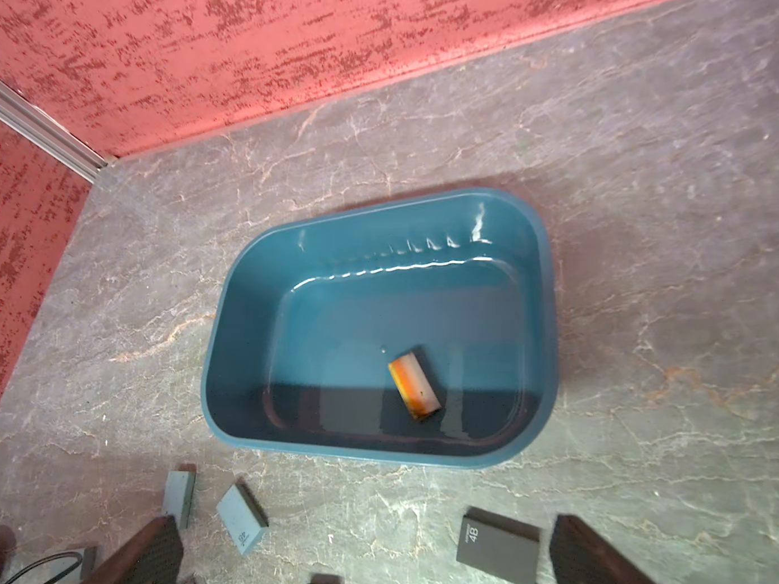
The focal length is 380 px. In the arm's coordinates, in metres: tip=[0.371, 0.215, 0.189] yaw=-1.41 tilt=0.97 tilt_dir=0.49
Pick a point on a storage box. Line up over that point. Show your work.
Storage box: pixel (236, 323)
Going straight down, the gripper lands at: (479, 526)
Offset right in the image ≈ -0.175 m
Offset up in the image ≈ 0.139 m
Image right, in the arm's axes = (cos(yaw), sin(yaw)) = (cos(-1.41), sin(-1.41)) = (0.160, -0.987)
Image up, in the arm's axes = (-sin(yaw), cos(yaw)) = (0.987, 0.160)
Move = offset right * image right + offset up * image up = -0.175 * (0.160, -0.987) + 0.139 * (0.987, 0.160) = (0.109, 0.195) m
New position = tip + move = (0.371, 0.215) + (0.109, 0.195) = (0.480, 0.410) m
Distance to move = sqrt(0.109^2 + 0.195^2) = 0.223 m
Lined up before moving (within 0.02 m)? 0.223 >= 0.02, so no
